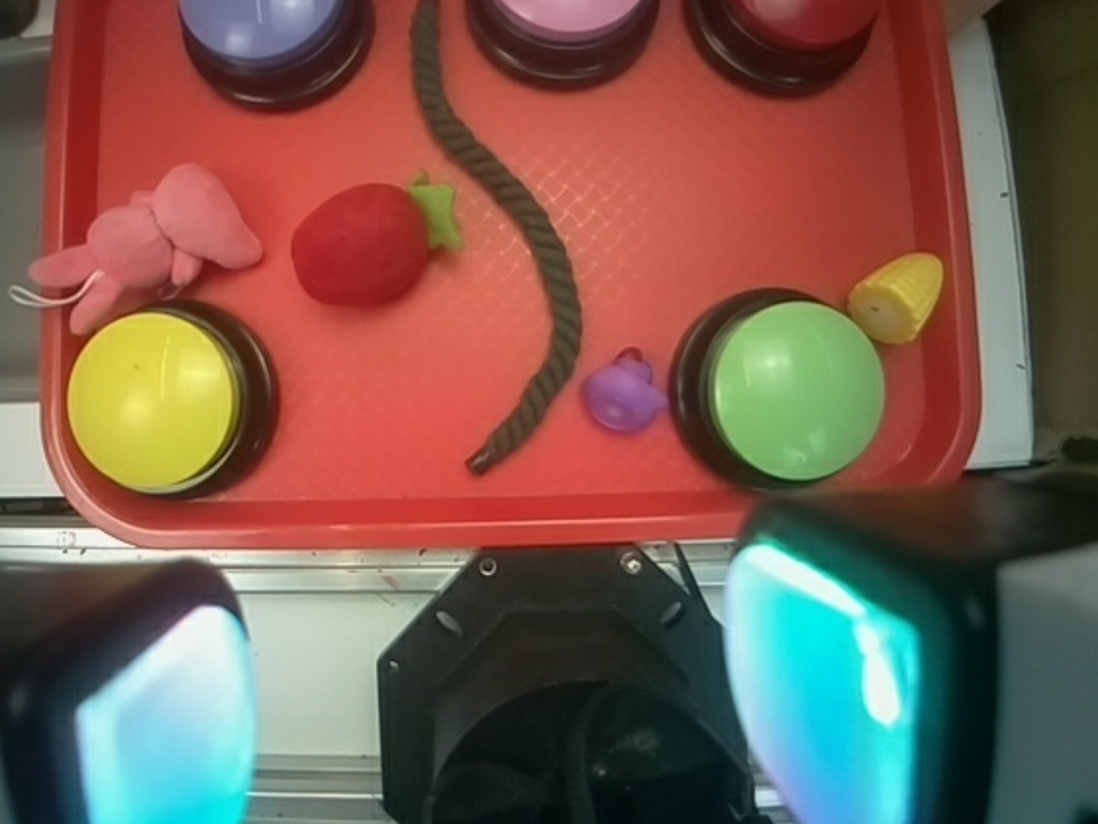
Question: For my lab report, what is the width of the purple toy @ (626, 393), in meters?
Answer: 0.030 m

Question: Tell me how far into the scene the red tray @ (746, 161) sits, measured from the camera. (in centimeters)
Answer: 29.4 cm

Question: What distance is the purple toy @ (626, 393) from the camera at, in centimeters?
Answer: 26.0 cm

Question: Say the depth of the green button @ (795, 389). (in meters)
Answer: 0.256 m

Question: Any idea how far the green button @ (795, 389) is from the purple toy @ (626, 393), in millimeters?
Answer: 67 mm

